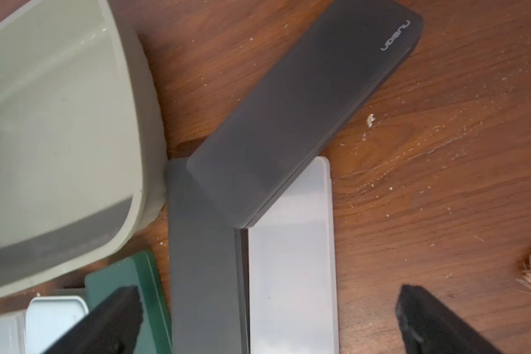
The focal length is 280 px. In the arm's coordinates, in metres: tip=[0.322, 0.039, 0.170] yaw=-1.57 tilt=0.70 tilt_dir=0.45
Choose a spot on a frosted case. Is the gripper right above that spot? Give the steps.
Frosted case: at (293, 283)
Where the gripper would land: (314, 242)
Error right in the image: about -0.017 m
Error up in the image: about -0.030 m
Image right, in the arm's axes = (cos(yaw), sin(yaw)) = (cos(-1.57), sin(-1.57)) = (0.001, -1.000)
Image up, in the arm's axes = (-sin(yaw), cos(yaw)) = (1.000, 0.001)
Move = error right * image right + error up * image up = -0.017 * (0.001, -1.000) + (-0.030) * (1.000, 0.001) = (-0.030, 0.017) m
Target = tip + move = (0.322, 0.039) + (-0.030, 0.017) = (0.292, 0.056) m
Distance to move = sqrt((-0.030)^2 + 0.017^2) = 0.034 m
Lined up (within 0.02 m)? 0.034 >= 0.02, so no
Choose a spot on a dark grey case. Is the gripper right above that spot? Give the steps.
Dark grey case: at (203, 283)
Where the gripper would land: (314, 242)
Error right in the image: about -0.096 m
Error up in the image: about -0.039 m
Image right, in the arm's axes = (cos(yaw), sin(yaw)) = (cos(-1.57), sin(-1.57)) = (0.001, -1.000)
Image up, in the arm's axes = (-sin(yaw), cos(yaw)) = (1.000, 0.001)
Move = error right * image right + error up * image up = -0.096 * (0.001, -1.000) + (-0.039) * (1.000, 0.001) = (-0.039, 0.096) m
Target = tip + move = (0.322, 0.039) + (-0.039, 0.096) = (0.283, 0.135) m
Distance to move = sqrt((-0.039)^2 + 0.096^2) = 0.104 m
Lined up (within 0.02 m)? 0.104 >= 0.02, so no
